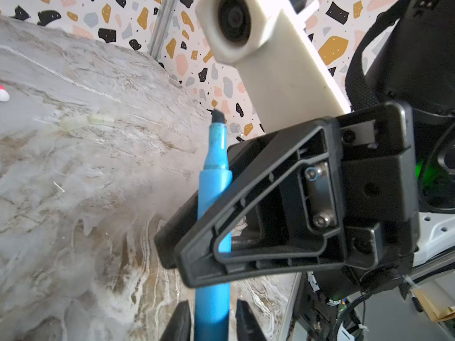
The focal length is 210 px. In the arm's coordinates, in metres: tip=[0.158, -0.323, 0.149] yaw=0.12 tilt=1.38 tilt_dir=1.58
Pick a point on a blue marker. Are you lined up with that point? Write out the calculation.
Blue marker: pixel (211, 302)
Where the gripper would land if lowered vertically: (213, 317)
Gap right in the picture ≈ -0.007 m
Gap up in the picture ≈ 0.001 m
Picture right, in the arm's axes = (cos(yaw), sin(yaw)) = (cos(0.12), sin(0.12)) = (0.993, 0.120)
Picture up, in the arm's axes = (-sin(yaw), cos(yaw)) = (-0.120, 0.993)
Move = gap right × picture right + gap up × picture up = -0.007 × (0.993, 0.120) + 0.001 × (-0.120, 0.993) = (-0.007, 0.000) m
Goal = tip + move = (0.158, -0.323) + (-0.007, 0.000) = (0.151, -0.323) m
Length of the move = √((-0.007)² + 0.000²) = 0.007 m
Lined up (within 0.02 m)? 0.007 < 0.02, so yes
